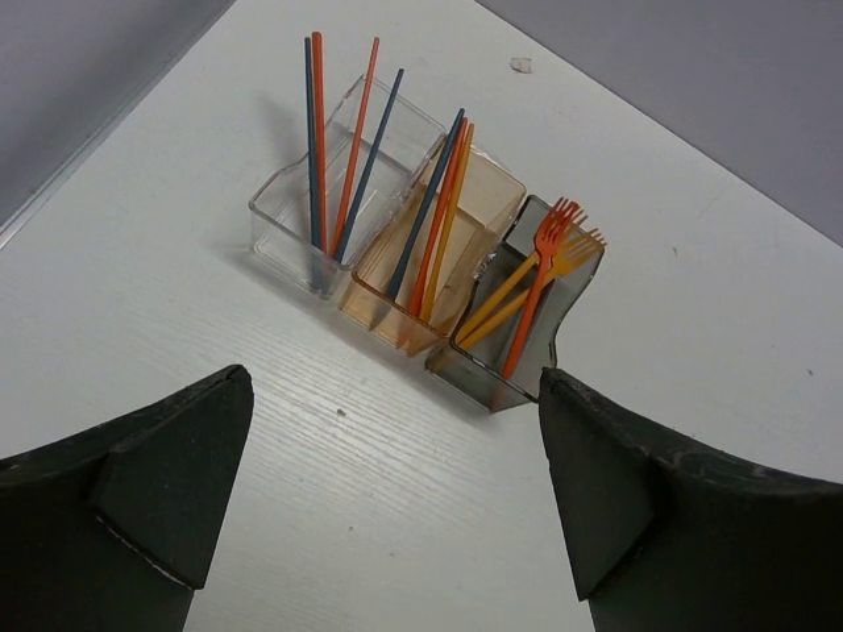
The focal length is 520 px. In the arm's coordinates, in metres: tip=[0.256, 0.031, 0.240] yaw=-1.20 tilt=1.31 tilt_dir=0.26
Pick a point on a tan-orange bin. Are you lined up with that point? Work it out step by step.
Tan-orange bin: pixel (497, 187)
Where the gripper would land if lowered straight down: (279, 470)
Offset right in the picture ≈ 0.147 m
Offset up in the picture ≈ 0.228 m
Picture right, in the arm's axes = (cos(yaw), sin(yaw)) = (cos(-1.20), sin(-1.20)) = (0.362, -0.932)
Picture up, in the arm's axes = (-sin(yaw), cos(yaw)) = (0.932, 0.362)
Move = offset right × picture right + offset up × picture up = 0.147 × (0.362, -0.932) + 0.228 × (0.932, 0.362) = (0.266, -0.054) m
Goal = tip + move = (0.256, 0.031) + (0.266, -0.054) = (0.522, -0.023) m
Length of the move = √(0.266² + (-0.054)²) = 0.271 m
Lined up (within 0.02 m)? 0.271 ≥ 0.02, so no
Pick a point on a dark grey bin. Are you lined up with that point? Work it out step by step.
Dark grey bin: pixel (491, 383)
Where the gripper would land if lowered straight down: (279, 470)
Offset right in the picture ≈ 0.136 m
Offset up in the picture ≈ 0.061 m
Picture right, in the arm's axes = (cos(yaw), sin(yaw)) = (cos(-1.20), sin(-1.20)) = (0.362, -0.932)
Picture up, in the arm's axes = (-sin(yaw), cos(yaw)) = (0.932, 0.362)
Move = offset right × picture right + offset up × picture up = 0.136 × (0.362, -0.932) + 0.061 × (0.932, 0.362) = (0.106, -0.105) m
Goal = tip + move = (0.256, 0.031) + (0.106, -0.105) = (0.362, -0.074) m
Length of the move = √(0.106² + (-0.105)²) = 0.149 m
Lined up (within 0.02 m)? 0.149 ≥ 0.02, so no
